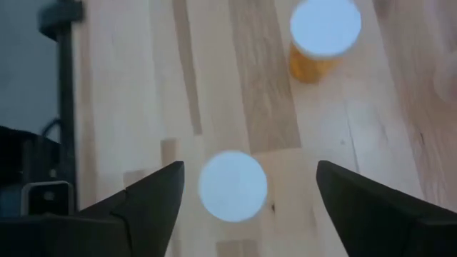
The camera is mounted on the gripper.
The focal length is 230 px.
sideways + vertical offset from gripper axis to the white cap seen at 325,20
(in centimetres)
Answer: 5.4 centimetres right; 7.0 centimetres up
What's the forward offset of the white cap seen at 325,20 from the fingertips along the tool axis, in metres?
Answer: 0.074 metres
